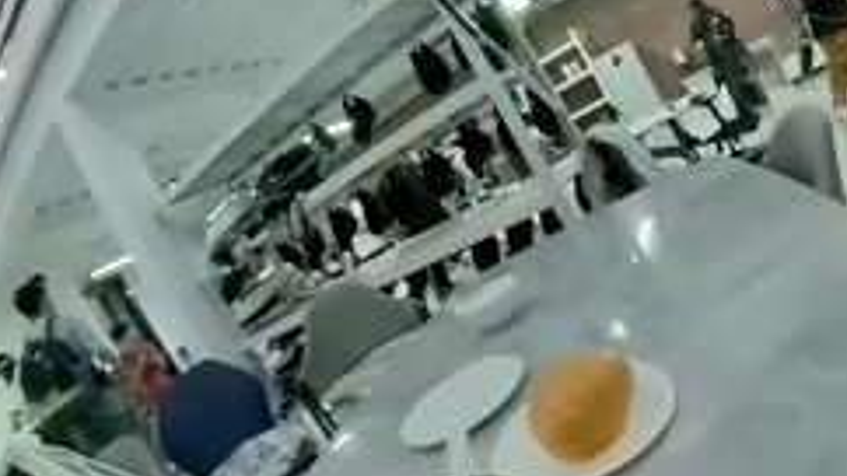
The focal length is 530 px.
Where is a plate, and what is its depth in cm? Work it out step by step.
Position in the image: (488, 383)
Opposite edges: (404, 436), (522, 367)
Span in the image = √((522 − 404)² + (436 − 367)²) = 137 px
Real span ≈ 15.6 cm
Depth = focal length × real span / span in the image = 530 × 15.6 / 137 = 60.4 cm
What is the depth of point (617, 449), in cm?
35.1
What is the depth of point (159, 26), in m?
2.83
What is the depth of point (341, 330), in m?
1.86
